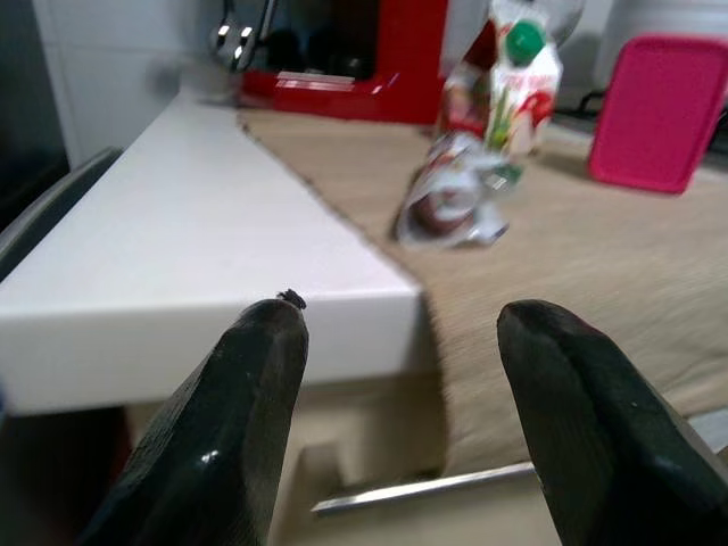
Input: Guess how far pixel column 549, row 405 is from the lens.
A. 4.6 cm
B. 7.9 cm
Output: B
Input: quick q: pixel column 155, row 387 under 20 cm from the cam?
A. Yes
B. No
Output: A
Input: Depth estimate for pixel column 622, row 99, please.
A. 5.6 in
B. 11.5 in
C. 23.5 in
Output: B
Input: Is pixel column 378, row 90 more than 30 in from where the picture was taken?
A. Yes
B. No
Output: B
